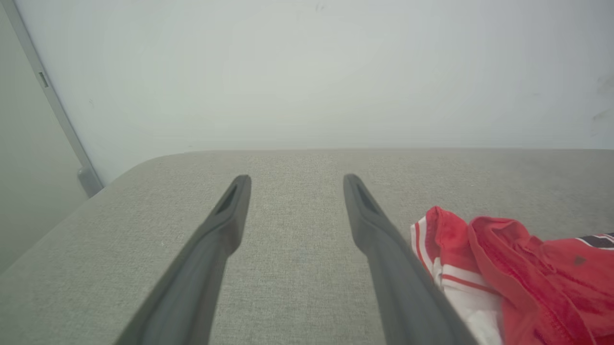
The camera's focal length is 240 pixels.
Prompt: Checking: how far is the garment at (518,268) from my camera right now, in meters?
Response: about 0.148 m

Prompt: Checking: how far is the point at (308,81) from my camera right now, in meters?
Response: about 0.570 m

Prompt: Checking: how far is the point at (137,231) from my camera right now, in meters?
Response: about 0.281 m

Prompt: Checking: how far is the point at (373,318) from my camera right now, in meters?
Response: about 0.187 m

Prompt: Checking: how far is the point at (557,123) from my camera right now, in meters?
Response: about 0.582 m

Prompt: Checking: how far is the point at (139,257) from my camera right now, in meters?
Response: about 0.246 m

